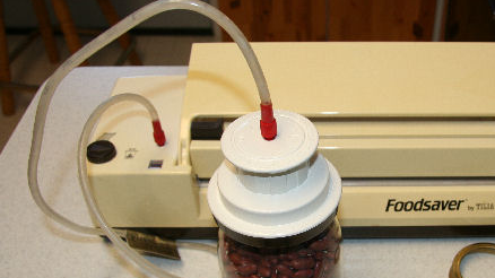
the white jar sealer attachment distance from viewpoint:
0.61 m.
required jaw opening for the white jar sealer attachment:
0.10 m.
